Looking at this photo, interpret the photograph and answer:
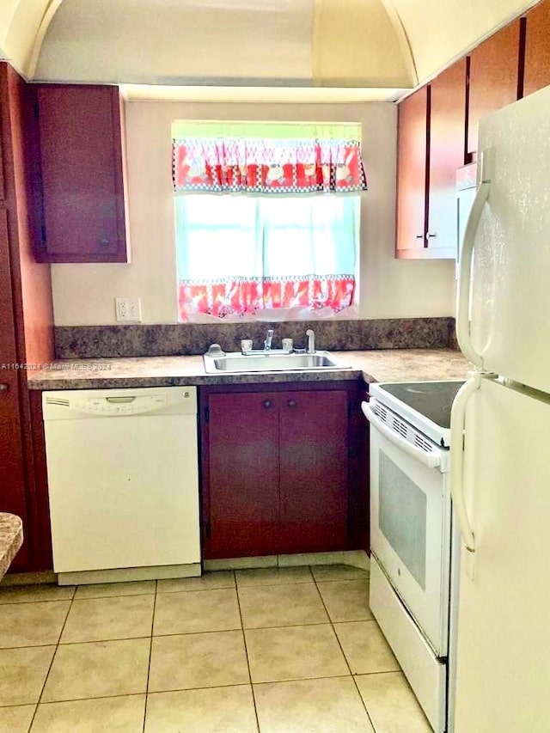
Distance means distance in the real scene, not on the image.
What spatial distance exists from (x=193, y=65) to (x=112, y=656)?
2340mm

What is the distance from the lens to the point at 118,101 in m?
2.65

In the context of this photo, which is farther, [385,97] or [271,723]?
[385,97]

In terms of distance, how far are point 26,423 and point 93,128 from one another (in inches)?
49.1

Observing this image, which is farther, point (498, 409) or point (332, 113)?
point (332, 113)

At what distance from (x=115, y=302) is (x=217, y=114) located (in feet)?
3.31

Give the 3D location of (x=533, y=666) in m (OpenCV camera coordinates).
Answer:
(0.45, 0.53, 1.12)

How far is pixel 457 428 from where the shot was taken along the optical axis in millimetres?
1355

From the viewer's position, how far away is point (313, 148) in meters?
3.03

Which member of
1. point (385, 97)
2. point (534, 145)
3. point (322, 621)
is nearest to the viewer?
point (534, 145)

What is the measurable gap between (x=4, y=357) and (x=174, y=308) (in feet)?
2.84

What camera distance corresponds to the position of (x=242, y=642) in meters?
2.30

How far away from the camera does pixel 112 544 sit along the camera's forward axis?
2652mm

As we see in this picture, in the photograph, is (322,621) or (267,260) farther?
(267,260)

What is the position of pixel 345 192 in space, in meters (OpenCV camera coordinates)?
(0.34, -0.84, 3.07)

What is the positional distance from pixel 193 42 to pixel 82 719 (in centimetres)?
254

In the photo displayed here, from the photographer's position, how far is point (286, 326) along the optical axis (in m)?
3.17

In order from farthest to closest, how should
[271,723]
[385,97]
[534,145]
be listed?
[385,97] → [271,723] → [534,145]

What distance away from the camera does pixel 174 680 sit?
6.88 feet

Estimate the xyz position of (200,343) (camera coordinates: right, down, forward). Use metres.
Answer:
(-0.36, -0.11, 3.12)

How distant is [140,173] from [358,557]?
2023 mm

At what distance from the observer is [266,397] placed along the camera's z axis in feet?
8.63

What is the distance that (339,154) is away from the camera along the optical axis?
3055 millimetres
